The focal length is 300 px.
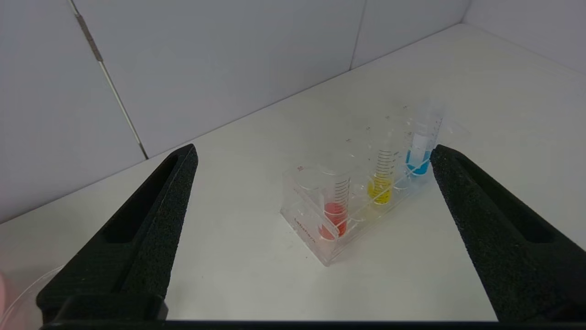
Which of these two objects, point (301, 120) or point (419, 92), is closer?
point (301, 120)

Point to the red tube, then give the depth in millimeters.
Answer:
(338,208), 283 millimeters

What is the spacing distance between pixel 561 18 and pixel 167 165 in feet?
2.761

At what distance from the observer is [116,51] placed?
0.996 feet

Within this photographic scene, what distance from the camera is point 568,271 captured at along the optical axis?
65mm

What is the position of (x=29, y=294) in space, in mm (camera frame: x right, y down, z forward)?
(-265, 134, 298)

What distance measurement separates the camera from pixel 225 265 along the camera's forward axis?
328mm

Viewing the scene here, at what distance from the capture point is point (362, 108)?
0.512m

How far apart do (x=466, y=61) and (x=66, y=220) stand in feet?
2.486

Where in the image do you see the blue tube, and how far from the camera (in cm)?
(420, 153), 35.5 cm

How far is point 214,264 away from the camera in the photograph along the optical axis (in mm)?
328

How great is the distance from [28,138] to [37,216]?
4.26 inches

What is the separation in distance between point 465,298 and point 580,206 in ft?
0.767

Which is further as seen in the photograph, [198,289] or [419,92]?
[419,92]

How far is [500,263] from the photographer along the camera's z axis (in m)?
0.079

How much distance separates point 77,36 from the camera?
0.899 feet

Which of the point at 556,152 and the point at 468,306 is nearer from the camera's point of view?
the point at 468,306

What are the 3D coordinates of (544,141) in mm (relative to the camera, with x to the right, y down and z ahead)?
(412, -34, 474)

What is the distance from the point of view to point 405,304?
0.308 metres
